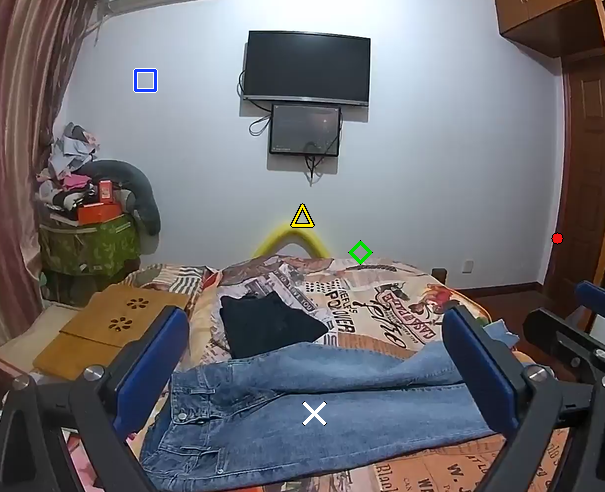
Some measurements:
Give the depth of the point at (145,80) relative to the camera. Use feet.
~5.1 feet
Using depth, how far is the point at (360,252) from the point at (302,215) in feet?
~1.5 feet
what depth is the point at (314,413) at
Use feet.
~1.3 feet
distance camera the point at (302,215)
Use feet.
~6.1 feet
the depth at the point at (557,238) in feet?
~6.1 feet
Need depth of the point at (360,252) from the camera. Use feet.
~6.4 feet
